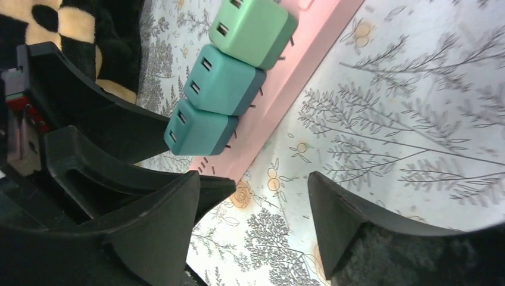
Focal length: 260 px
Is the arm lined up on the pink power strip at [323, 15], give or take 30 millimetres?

No.

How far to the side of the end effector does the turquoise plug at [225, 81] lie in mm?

My estimate is 19 millimetres to the left.

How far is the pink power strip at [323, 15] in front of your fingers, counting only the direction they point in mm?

Something like 89 millimetres.

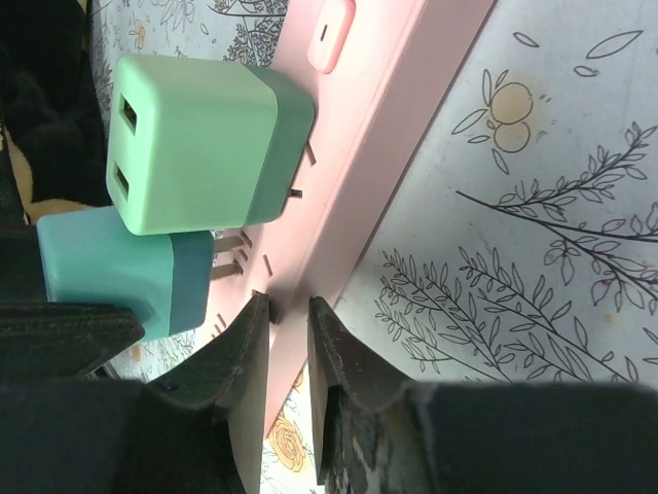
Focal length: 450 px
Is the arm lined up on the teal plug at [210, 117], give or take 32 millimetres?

No.

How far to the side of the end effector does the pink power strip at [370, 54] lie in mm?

My estimate is 19 millimetres to the right.

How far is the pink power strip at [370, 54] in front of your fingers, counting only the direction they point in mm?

Something like 19 millimetres.

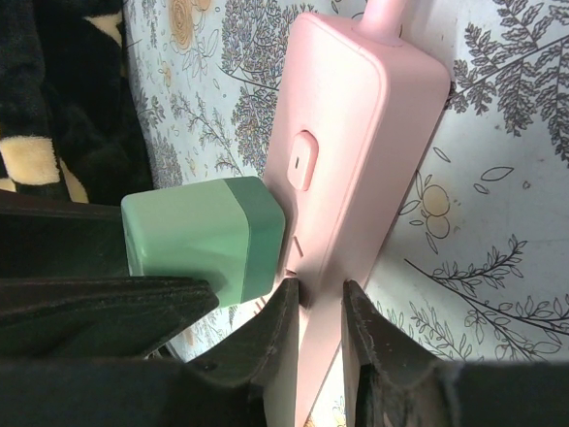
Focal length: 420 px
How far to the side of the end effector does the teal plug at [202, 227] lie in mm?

My estimate is 34 millimetres to the left.

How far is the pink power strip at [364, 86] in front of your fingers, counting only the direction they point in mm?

Something like 9 millimetres.

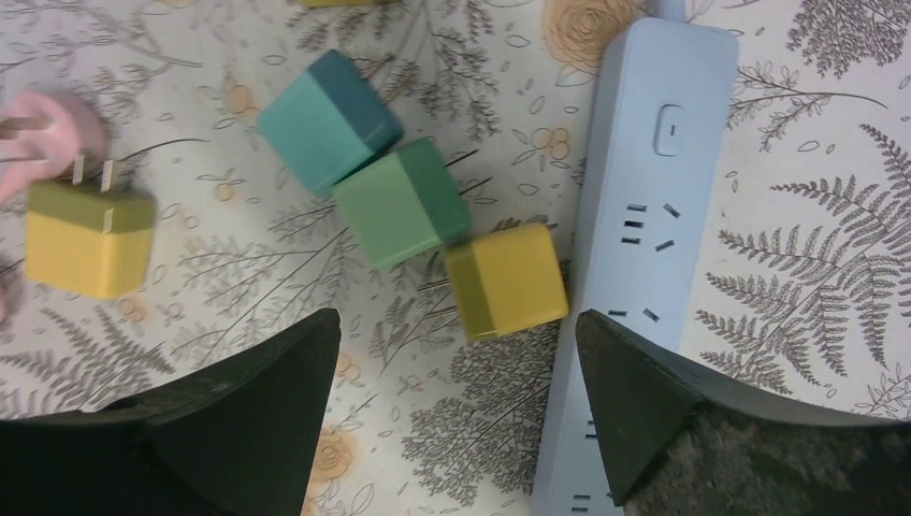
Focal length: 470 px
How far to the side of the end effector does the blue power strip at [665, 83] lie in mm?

My estimate is 76 millimetres to the right.

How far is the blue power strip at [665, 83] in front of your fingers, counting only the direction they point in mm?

Something like 77 millimetres.

